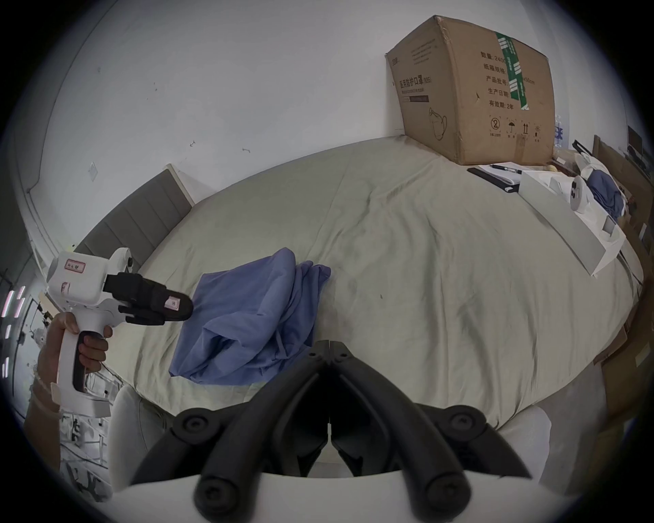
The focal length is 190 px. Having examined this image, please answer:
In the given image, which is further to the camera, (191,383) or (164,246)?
(164,246)

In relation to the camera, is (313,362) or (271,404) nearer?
(271,404)

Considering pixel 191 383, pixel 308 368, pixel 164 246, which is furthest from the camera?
pixel 164 246

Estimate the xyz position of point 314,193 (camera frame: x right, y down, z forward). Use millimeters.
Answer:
(-36, -196, 536)

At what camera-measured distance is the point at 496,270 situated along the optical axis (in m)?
0.207

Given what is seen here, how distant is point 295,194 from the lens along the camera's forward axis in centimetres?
57.3

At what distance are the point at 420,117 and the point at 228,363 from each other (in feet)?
3.217

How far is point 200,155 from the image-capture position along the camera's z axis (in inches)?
38.08

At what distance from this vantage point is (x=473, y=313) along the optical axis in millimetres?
184

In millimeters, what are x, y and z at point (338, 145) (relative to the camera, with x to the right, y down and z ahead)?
(64, -661, 969)

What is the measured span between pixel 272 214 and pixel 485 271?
501 millimetres

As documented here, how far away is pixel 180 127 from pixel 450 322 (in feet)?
5.138

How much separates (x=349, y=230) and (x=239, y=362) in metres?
0.281

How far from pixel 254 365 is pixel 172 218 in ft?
4.218

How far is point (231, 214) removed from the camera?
64.6 cm

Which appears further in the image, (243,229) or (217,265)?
(243,229)

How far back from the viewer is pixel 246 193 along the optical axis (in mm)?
773

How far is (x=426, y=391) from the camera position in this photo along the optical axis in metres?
0.148

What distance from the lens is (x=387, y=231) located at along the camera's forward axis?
32.6 centimetres

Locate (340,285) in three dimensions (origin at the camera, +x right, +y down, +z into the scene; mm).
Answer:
(20, 34, 275)

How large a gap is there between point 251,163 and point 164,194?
2.062ft

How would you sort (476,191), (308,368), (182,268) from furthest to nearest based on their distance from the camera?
(182,268), (476,191), (308,368)

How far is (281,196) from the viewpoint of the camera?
1.962ft
